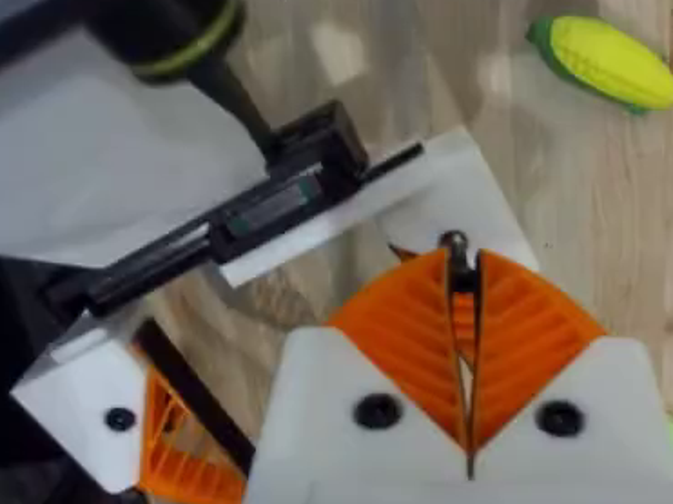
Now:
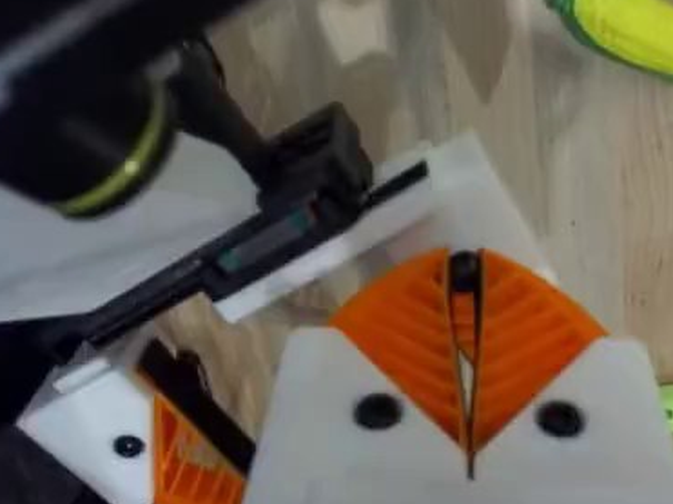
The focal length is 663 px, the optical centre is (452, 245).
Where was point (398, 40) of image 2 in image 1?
[386, 66]
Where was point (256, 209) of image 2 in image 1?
[265, 176]
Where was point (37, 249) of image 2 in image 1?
[79, 175]
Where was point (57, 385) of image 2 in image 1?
[54, 355]
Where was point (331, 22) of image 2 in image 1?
[324, 46]
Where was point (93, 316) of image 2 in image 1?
[102, 276]
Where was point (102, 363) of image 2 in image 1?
[101, 333]
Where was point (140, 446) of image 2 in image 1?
[131, 420]
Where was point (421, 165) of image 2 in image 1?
[417, 147]
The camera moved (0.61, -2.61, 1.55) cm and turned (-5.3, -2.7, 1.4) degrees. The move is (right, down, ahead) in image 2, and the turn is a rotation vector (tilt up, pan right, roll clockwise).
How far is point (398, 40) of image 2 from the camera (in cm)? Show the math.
Same point in image 1: (386, 66)
Lens distortion: small
Without the rotation = (386, 66) rotated by (5.3, 2.7, -1.4) degrees = (411, 0)
Disparity in y = 0 - 40 = -40 px
Pixels from centre = 0 - 245 = -245 px
Depth = (focal length × move down - pixels from centre × move ahead) / disparity = (663 × (-2.61) - (-245) × 1.55) / (-40) = (-1730.43 - (-379.75)) / (-40) = -1350.68 / (-40) = 33.8 cm
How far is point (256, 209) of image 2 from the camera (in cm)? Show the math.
Same point in image 1: (265, 176)
Lens distortion: small
Without the rotation = (265, 176) rotated by (5.3, 2.7, -1.4) degrees = (294, 119)
Disparity in y = 119 - 209 = -90 px
Pixels from centre = 119 - 245 = -126 px
Depth = (focal length × move down - pixels from centre × move ahead) / disparity = (663 × (-2.61) - (-126) × 1.55) / (-90) = (-1730.43 - (-195.3)) / (-90) = -1535.13 / (-90) = 17.1 cm
